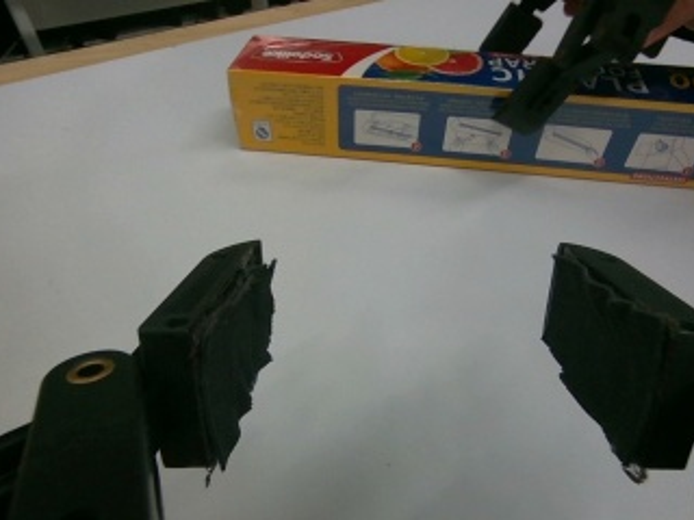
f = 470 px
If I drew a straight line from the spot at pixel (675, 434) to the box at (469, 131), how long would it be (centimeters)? 22.0 cm
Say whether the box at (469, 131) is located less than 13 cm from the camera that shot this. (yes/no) no
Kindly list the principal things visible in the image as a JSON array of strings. ["plastic wrap box", "pair of dark gripper jaws in the foreground", "second dark gripper", "white surface", "light wooden edge"]
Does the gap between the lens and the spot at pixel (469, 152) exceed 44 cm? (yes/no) no
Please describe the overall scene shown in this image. Two dark gripper jaws with worn, ragged inner pads are held open above a white surface. Beyond them lies a long, colourful box of plastic wrap, and another dark gripper reaches over it from the upper right. A light wooden edge borders the surface at the upper left.
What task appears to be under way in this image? A gripper appears to be reaching for or handling a box of plastic wrap on a white surface.
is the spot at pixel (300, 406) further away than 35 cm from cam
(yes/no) no
